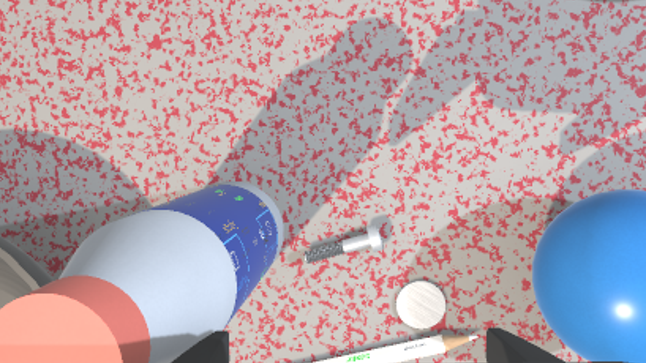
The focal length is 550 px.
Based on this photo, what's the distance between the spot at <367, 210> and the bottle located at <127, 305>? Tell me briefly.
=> The distance is about 14.1 cm.
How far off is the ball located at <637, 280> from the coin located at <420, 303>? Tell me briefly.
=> Best guess: 9.2 cm.
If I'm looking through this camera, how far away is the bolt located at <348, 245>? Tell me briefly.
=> 23.6 cm or so.
